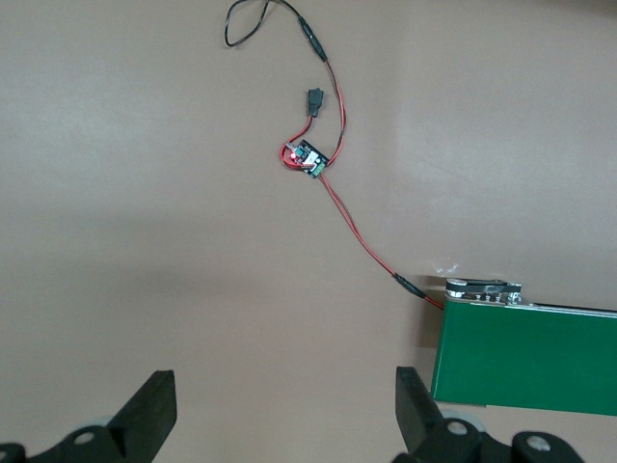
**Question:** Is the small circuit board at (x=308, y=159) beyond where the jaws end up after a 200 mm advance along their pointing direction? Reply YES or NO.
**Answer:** YES.

